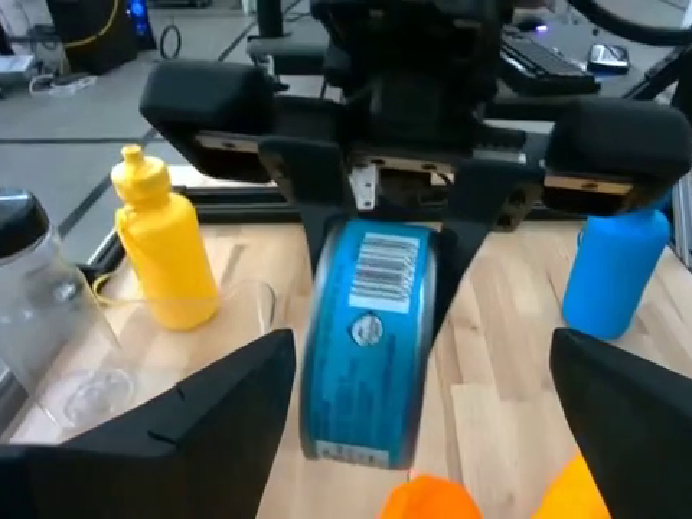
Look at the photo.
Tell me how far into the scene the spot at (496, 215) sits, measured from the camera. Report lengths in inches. 6.0in
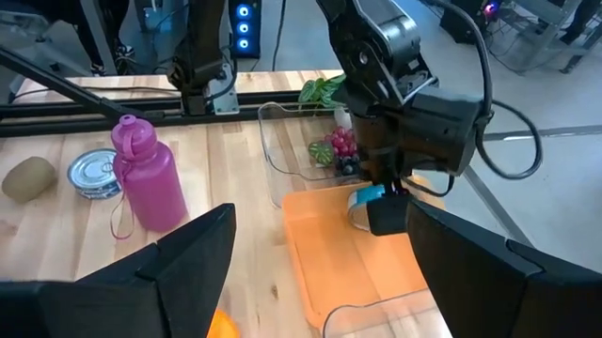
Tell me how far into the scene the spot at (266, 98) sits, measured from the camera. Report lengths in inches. 27.4in
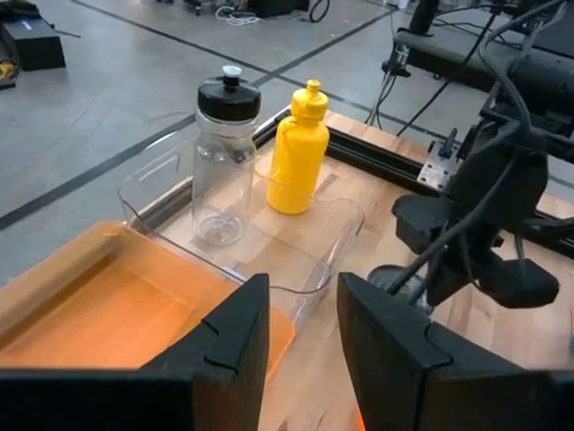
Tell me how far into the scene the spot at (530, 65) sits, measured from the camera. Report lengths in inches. 13.6in
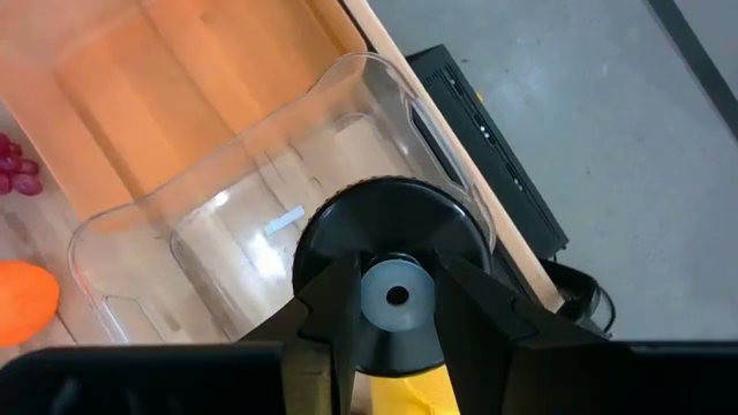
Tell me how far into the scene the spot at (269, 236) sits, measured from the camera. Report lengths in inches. 13.8in
